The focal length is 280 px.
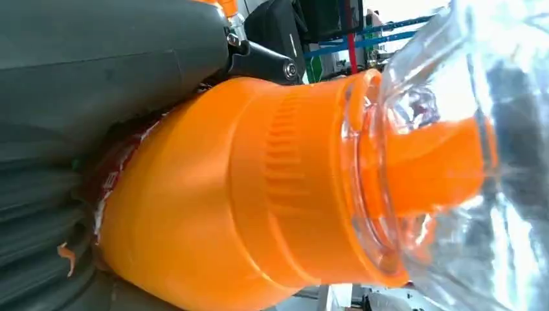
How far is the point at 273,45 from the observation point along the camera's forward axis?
2.631 feet
